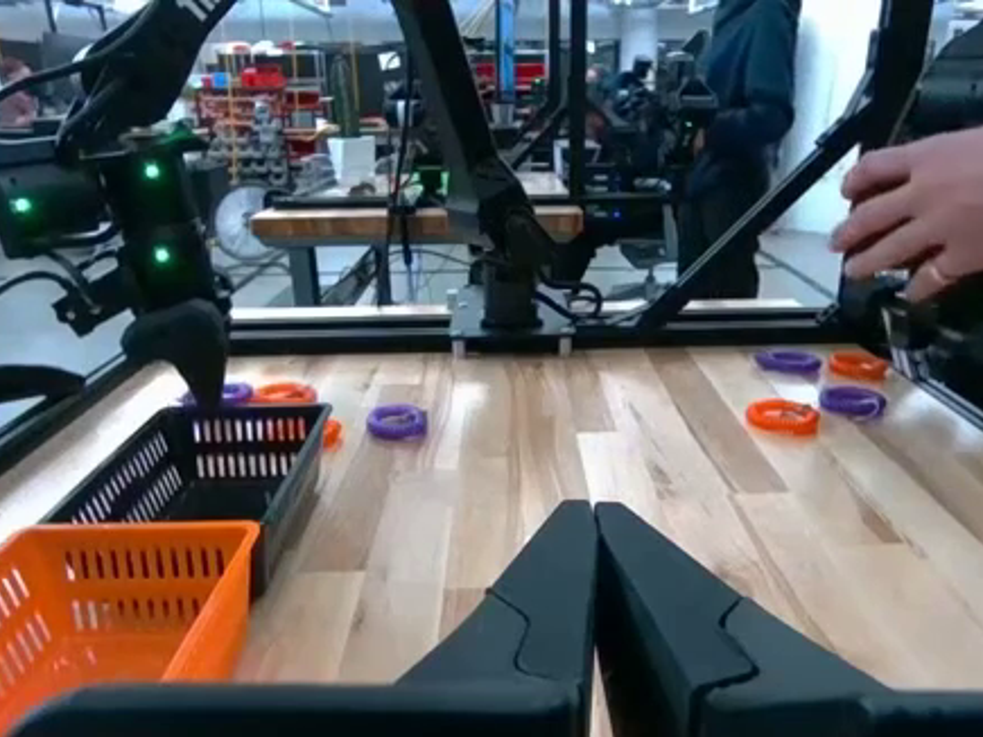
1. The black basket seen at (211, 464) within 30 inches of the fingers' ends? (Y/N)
Y
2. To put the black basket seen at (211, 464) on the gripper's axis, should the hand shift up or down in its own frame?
down
